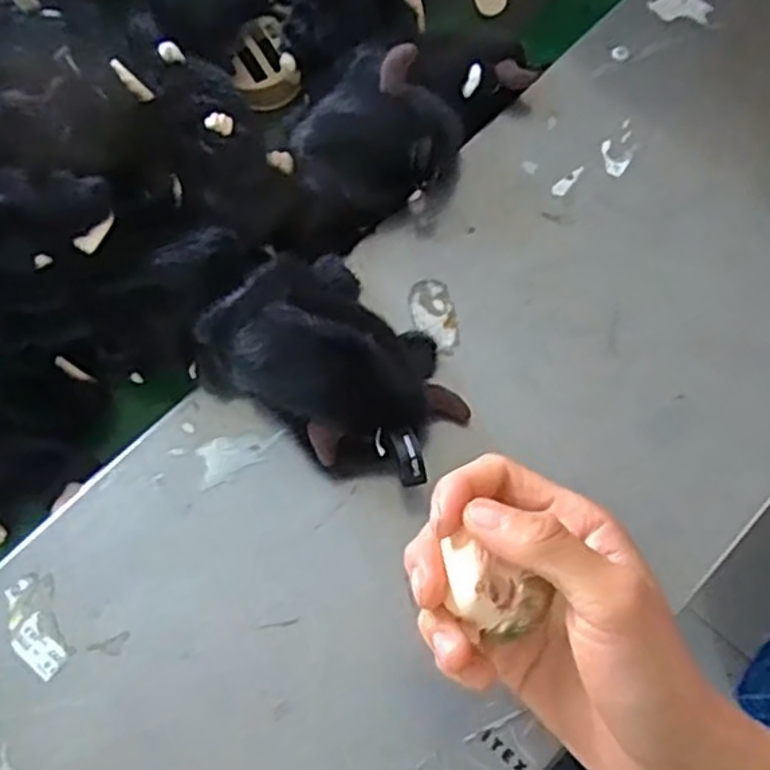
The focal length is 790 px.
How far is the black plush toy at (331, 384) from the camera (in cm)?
37.4
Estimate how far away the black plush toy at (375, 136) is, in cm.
41.5
